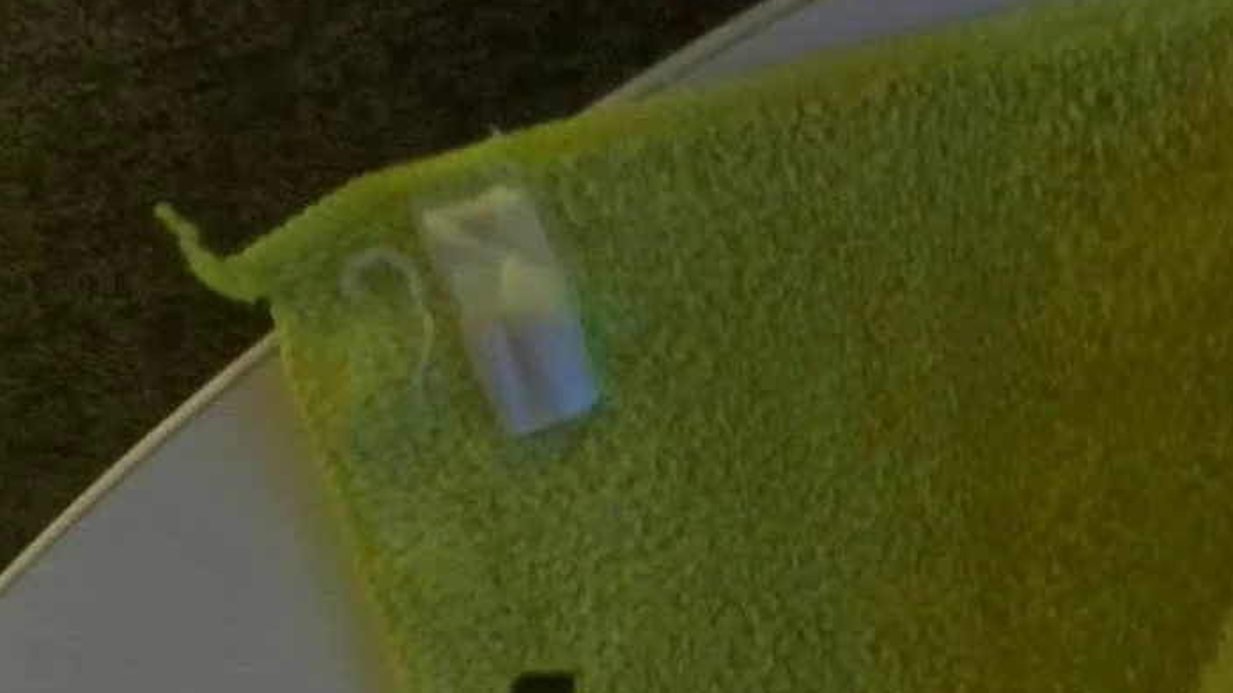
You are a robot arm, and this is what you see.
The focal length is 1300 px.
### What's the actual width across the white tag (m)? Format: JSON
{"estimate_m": 0.019}

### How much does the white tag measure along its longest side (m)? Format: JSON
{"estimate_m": 0.038}

